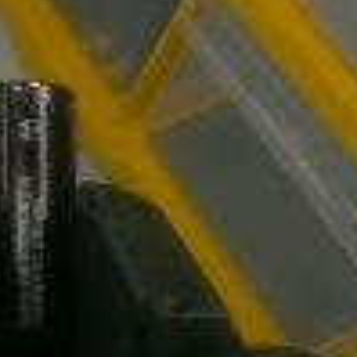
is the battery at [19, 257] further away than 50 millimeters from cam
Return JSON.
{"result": true}
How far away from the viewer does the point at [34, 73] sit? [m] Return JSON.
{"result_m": 0.341}
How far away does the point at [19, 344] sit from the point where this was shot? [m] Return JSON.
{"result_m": 0.088}
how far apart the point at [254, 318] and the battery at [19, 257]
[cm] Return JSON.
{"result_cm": 21.6}
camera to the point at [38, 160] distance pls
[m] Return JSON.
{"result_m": 0.090}
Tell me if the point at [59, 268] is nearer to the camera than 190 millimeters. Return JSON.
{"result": true}
